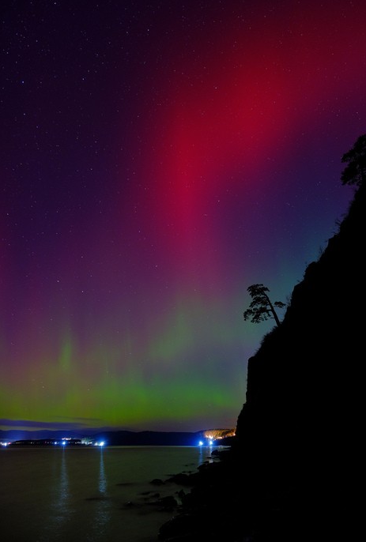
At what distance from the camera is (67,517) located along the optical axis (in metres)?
26.1

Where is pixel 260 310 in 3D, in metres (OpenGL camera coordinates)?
(8.34, -4.21, -37.02)

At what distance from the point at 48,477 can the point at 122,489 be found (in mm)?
22897

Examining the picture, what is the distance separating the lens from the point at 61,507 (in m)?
30.2

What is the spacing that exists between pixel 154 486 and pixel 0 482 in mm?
25755

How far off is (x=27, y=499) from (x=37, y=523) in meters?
12.8

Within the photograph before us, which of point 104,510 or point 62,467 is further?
point 62,467

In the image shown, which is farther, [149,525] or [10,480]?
[10,480]

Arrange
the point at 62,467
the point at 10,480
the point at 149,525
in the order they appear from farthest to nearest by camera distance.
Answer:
the point at 62,467
the point at 10,480
the point at 149,525

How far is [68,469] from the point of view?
6932 cm

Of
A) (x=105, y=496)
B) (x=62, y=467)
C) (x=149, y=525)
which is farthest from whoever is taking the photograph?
(x=62, y=467)

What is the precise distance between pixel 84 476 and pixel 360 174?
56.8m

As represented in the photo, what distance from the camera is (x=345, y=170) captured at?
24.3 meters

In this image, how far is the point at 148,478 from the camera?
4901 centimetres

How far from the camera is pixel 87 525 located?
2341cm

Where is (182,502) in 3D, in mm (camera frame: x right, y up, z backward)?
(-42, -18342, -27100)

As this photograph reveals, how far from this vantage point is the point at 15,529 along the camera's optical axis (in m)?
23.2

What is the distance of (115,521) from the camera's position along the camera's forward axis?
78.4 feet

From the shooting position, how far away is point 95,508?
29.2 m

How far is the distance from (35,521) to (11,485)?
2607 cm

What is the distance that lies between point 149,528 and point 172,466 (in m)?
53.4

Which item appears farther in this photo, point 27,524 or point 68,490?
point 68,490

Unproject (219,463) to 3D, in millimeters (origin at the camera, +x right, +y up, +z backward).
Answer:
(4400, -23141, -41235)
